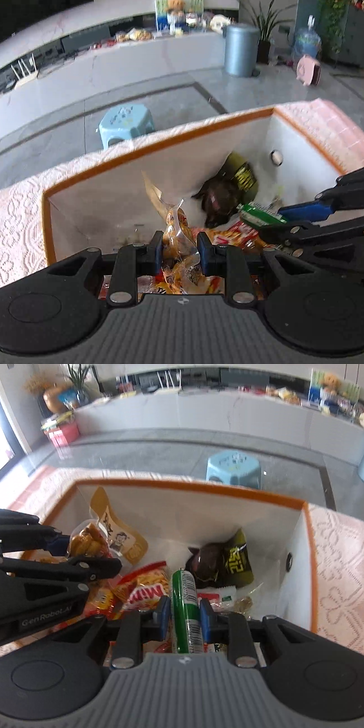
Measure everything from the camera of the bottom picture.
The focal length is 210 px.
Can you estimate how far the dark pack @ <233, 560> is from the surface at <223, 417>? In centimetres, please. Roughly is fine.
137 centimetres

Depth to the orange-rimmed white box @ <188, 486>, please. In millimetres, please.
212 millimetres

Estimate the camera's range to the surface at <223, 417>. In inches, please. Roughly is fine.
49 inches

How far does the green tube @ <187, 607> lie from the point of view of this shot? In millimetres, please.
125 millimetres

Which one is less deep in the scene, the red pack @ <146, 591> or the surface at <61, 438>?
the red pack @ <146, 591>

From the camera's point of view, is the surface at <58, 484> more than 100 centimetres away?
no

